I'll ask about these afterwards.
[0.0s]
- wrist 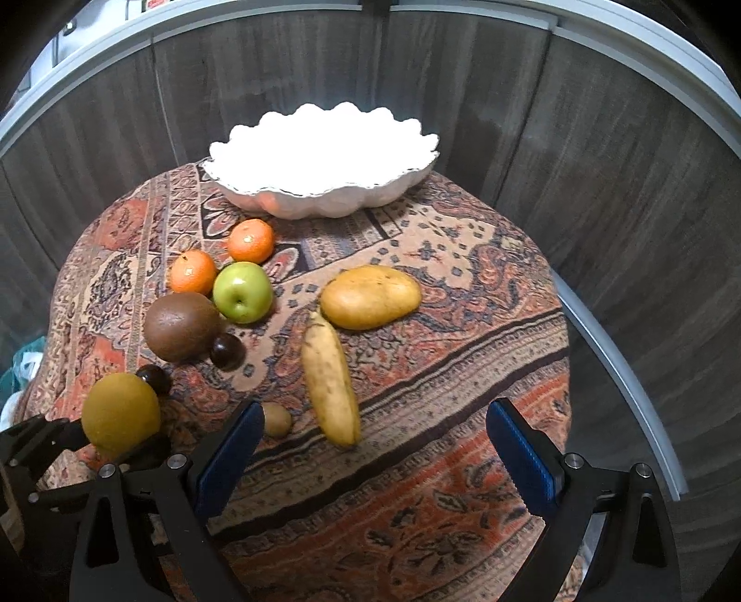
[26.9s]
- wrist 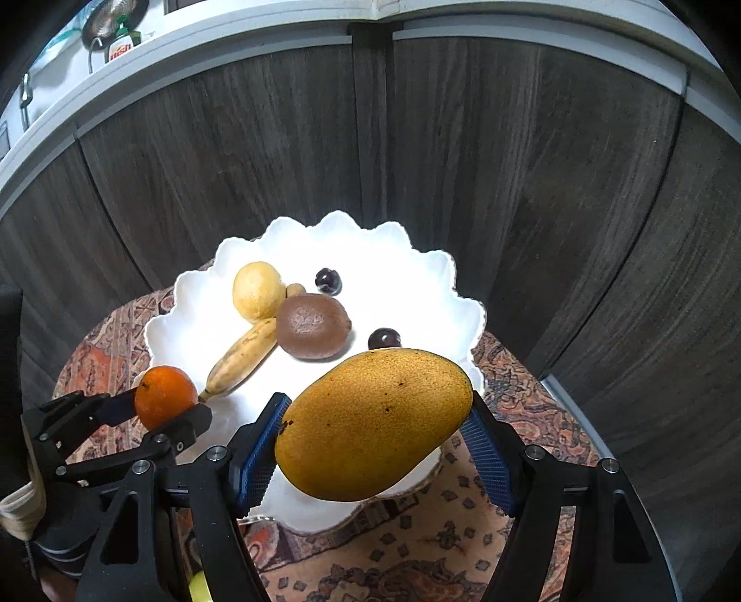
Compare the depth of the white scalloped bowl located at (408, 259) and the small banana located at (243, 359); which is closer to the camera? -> The small banana.
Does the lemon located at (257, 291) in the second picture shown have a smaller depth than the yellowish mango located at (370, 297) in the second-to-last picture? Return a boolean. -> False
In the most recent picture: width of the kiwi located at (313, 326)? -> 6.3 centimeters.
